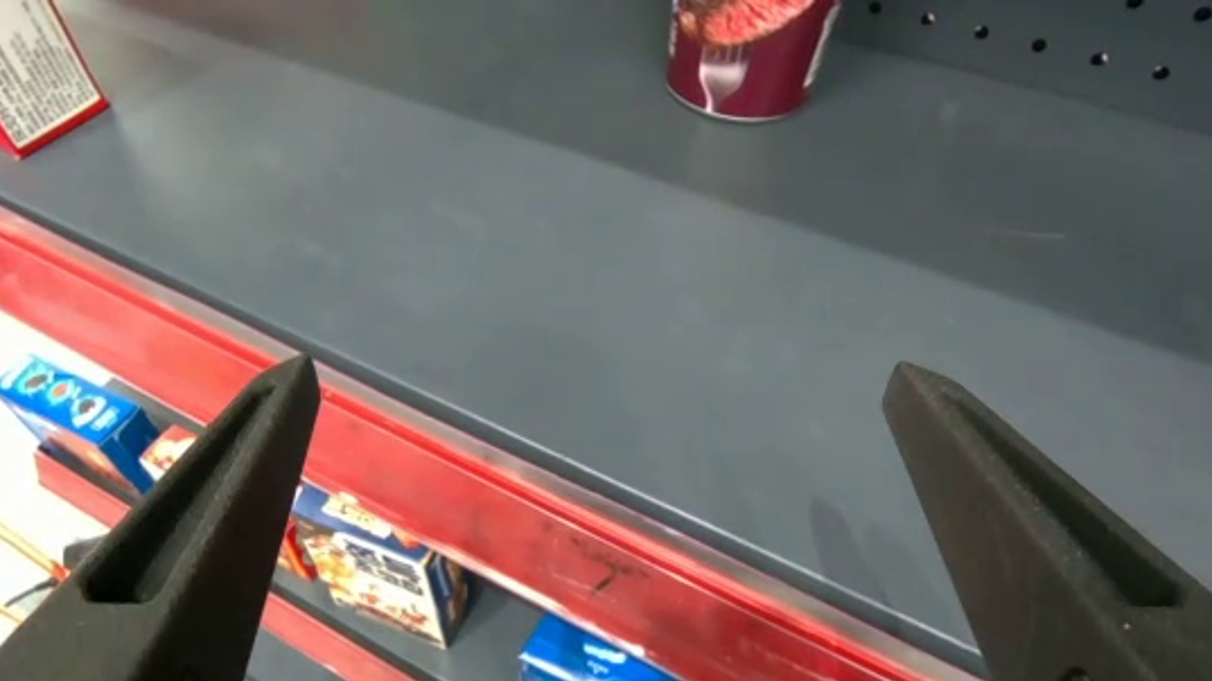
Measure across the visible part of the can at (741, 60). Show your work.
Actual size ≈ 6.7 cm
Edge pixels: (669, 60), (818, 60)
Apparent size = 818 − 669 = 149 px
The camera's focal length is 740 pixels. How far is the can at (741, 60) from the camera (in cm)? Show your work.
Distance from the camera = focal length × actual size / apparent size = 740 × 6.7 / 149 = 33.3 cm
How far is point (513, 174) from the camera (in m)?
0.328
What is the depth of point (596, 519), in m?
0.236
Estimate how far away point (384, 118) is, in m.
0.351
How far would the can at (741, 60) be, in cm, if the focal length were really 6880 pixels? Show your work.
Distance from the camera = focal length × actual size / apparent size = 6880 × 6.7 / 149 = 309.4 cm
